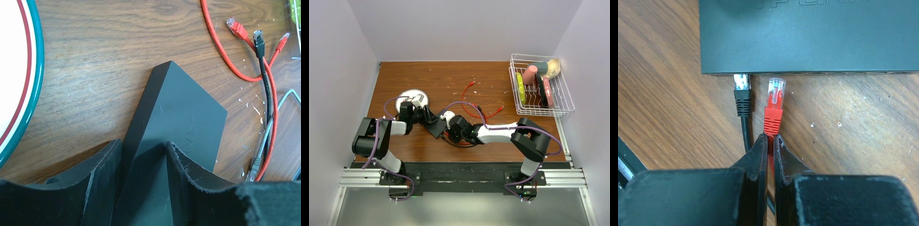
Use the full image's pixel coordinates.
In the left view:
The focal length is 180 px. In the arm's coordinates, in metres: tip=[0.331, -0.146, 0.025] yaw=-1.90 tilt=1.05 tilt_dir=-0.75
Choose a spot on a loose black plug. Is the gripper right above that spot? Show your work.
Loose black plug: at (259, 37)
Spot straight below the gripper: (143, 144)
Gap right in the picture ≈ 0.201 m
Gap up in the picture ≈ 0.150 m
Picture right, in the arm's axes = (cos(yaw), sin(yaw)) = (cos(-1.90), sin(-1.90)) = (-0.323, -0.946)
Picture up, in the arm's axes = (-sin(yaw), cos(yaw)) = (0.946, -0.323)
Move = gap right × picture right + gap up × picture up = 0.201 × (-0.323, -0.946) + 0.150 × (0.946, -0.323) = (0.077, -0.239) m
Target = tip + move = (0.331, -0.146) + (0.077, -0.239) = (0.408, -0.385) m
Distance to move = √(0.077² + (-0.239)²) = 0.251 m
Lined up (within 0.02 m)? 0.251 ≥ 0.02, so no
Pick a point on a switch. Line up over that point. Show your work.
Switch: at (183, 113)
Spot straight below the gripper: (143, 144)
Gap right in the picture ≈ 0.036 m
Gap up in the picture ≈ 0.026 m
Picture right, in the arm's axes = (cos(yaw), sin(yaw)) = (cos(-1.90), sin(-1.90)) = (-0.323, -0.946)
Picture up, in the arm's axes = (-sin(yaw), cos(yaw)) = (0.946, -0.323)
Move = gap right × picture right + gap up × picture up = 0.036 × (-0.323, -0.946) + 0.026 × (0.946, -0.323) = (0.013, -0.042) m
Target = tip + move = (0.331, -0.146) + (0.013, -0.042) = (0.344, -0.188) m
Distance to move = √(0.013² + (-0.042)²) = 0.044 m
Lined up before the move (within 0.02 m)? 0.044 ≥ 0.02, so no
